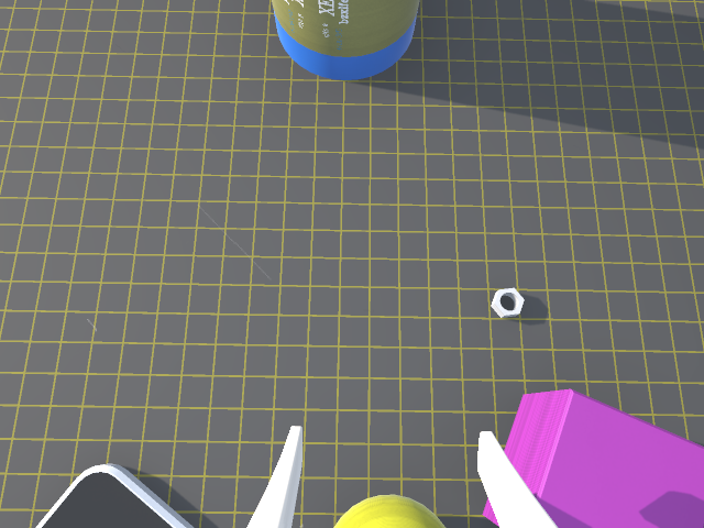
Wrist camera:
the block @ (x=603, y=465) depth estimate = 14 cm.
the nut @ (x=514, y=296) camera depth = 19 cm.
measured distance the nut @ (x=514, y=296) to the point at (x=440, y=248) = 3 cm.
range to the point at (x=487, y=338) = 19 cm.
the point at (x=76, y=372) camera range = 19 cm.
range to the point at (x=440, y=248) = 20 cm.
